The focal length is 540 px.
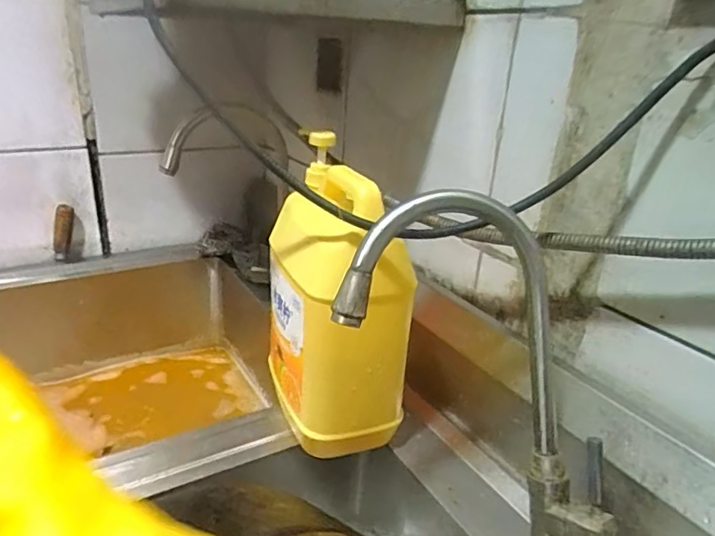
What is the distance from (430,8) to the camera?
58.9cm

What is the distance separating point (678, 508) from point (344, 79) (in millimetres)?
705

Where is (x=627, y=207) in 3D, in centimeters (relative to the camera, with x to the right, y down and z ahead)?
(24.3, -5.4, 49.8)

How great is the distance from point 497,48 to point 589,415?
1.350 ft

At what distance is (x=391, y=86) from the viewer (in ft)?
2.93

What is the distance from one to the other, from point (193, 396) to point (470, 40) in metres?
0.78

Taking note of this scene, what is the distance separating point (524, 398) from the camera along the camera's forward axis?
1.786ft

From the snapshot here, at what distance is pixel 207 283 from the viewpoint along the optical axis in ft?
3.75

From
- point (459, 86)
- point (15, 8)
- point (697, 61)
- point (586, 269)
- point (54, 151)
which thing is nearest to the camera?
point (697, 61)

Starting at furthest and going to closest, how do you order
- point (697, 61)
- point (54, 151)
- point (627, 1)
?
point (54, 151) > point (627, 1) > point (697, 61)

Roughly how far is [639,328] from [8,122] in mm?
988

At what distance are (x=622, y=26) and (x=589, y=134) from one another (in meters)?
0.09

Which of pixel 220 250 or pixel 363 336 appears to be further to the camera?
pixel 220 250

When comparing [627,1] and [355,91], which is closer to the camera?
[627,1]

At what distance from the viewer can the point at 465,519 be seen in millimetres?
536

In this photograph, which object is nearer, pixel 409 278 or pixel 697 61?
pixel 697 61

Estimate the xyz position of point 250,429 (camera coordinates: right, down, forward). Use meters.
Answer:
(-0.125, 0.189, 0.632)

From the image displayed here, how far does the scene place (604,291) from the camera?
1.713 ft

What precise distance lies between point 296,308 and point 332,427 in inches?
5.12

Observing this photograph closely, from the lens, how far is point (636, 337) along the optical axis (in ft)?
1.65

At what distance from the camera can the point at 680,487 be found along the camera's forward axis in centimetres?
43.1

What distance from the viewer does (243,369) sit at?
1.10 metres

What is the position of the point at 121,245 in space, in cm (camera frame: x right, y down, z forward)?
(-47.3, -4.4, 107.6)
